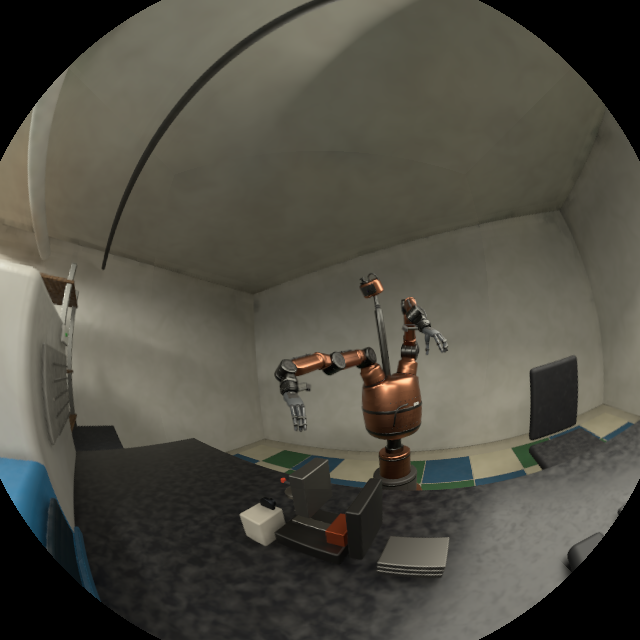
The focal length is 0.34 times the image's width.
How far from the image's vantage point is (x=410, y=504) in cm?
57.5

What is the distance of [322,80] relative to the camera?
30.84 inches

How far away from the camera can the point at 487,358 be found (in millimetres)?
2253

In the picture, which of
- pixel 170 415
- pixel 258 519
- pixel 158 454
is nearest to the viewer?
pixel 258 519

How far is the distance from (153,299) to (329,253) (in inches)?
114.59

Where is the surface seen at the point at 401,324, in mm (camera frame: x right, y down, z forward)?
(1180, 65, 2967)

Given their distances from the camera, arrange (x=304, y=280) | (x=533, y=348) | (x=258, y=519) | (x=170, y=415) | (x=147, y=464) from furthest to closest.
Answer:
(x=304, y=280)
(x=170, y=415)
(x=533, y=348)
(x=147, y=464)
(x=258, y=519)

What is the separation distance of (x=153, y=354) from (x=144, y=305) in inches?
29.63

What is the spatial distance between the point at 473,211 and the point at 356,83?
7.658ft

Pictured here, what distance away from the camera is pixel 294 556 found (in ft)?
1.211

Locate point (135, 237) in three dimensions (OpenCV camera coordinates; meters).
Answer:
(-2.414, -1.080, 1.937)

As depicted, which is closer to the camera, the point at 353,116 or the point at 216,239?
the point at 353,116

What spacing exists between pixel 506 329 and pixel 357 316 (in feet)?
7.499

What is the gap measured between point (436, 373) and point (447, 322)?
28.36 inches

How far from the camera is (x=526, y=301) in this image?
2003 mm

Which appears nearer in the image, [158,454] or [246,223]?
[158,454]

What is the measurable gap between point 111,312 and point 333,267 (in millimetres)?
3659

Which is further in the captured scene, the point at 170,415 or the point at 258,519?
the point at 170,415

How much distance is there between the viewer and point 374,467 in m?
2.342

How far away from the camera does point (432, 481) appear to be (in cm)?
165.8

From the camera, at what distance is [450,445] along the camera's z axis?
7.539 ft

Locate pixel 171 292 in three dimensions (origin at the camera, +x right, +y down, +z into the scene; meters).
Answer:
(-2.447, -0.453, 2.946)

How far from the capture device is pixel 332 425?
129.49 inches
